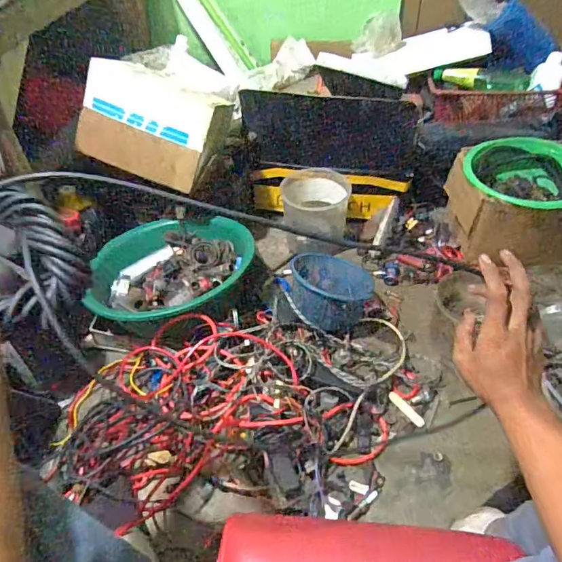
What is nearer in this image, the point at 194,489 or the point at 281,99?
the point at 194,489

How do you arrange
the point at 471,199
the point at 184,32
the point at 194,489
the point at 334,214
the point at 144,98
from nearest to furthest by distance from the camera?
the point at 194,489 → the point at 144,98 → the point at 471,199 → the point at 334,214 → the point at 184,32

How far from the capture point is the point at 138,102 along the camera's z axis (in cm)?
92.6

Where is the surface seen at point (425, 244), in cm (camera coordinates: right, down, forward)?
(34.2, -8.8, 111.7)

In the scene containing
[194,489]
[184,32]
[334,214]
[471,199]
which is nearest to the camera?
[194,489]

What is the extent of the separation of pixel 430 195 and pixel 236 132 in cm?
49.7

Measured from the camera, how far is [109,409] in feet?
2.83

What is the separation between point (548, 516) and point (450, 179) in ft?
2.82

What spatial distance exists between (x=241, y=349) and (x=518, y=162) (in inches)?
28.86

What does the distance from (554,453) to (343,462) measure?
0.43 metres

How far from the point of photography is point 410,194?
1.13m

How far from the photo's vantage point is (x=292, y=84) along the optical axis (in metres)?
1.21

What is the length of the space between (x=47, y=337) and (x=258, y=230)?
1.743 ft

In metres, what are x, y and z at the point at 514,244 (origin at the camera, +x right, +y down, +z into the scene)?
(0.496, -0.077, 1.001)

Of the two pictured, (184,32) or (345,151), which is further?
(184,32)

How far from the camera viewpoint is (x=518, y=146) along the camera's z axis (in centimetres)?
104.9

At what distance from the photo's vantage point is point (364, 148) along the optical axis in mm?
1106

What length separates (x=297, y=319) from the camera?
3.115 ft

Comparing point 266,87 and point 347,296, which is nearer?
point 347,296

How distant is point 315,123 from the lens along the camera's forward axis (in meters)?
1.11

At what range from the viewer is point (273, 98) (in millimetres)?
1090

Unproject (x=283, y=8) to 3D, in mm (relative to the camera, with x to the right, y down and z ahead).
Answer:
(6, -704, 1217)

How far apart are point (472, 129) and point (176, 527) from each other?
1.04 m
